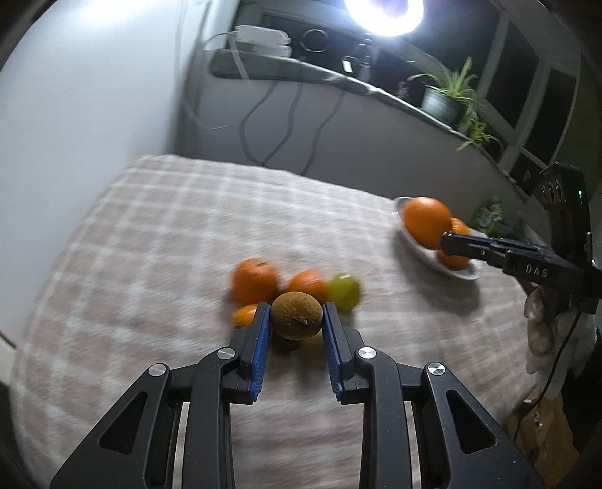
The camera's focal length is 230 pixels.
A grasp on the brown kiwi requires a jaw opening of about 2.5cm.
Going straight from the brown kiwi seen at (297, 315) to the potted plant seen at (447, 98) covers 84.2cm.
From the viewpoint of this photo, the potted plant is 52.3cm away.
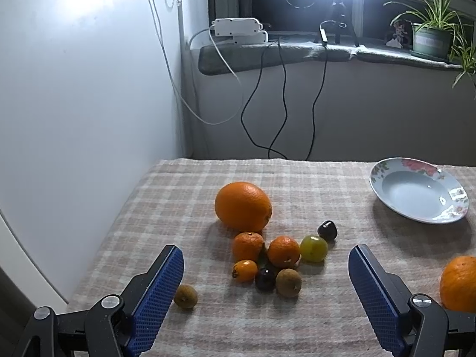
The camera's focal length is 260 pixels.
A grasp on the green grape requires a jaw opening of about 3.3cm.
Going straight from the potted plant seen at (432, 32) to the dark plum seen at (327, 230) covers 74.5cm.
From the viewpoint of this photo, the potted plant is 60.9cm away.
